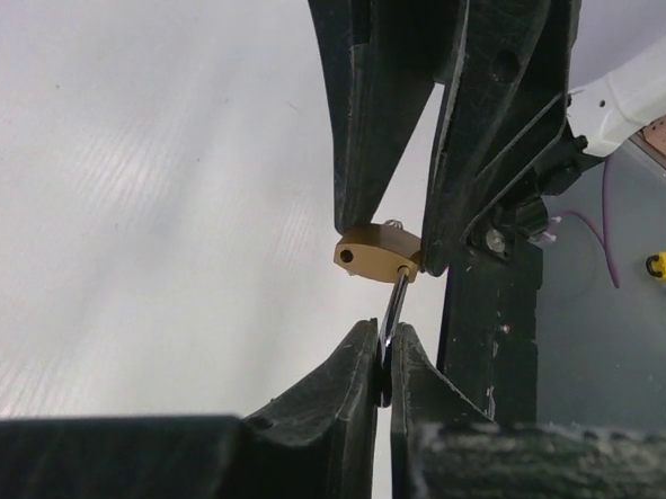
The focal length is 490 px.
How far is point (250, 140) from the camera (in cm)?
44.3
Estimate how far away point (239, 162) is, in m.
0.430
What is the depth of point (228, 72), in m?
0.451
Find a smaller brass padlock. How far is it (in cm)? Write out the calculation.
Pixel: (375, 248)
Edge pixels: (335, 252), (419, 252)
Size in pixels = 419 − 335 = 84 px
Physical size ≈ 3.0 cm
Depth = focal length × physical size ÷ size in pixels = 490 × 3.0 ÷ 84 = 17.5 cm
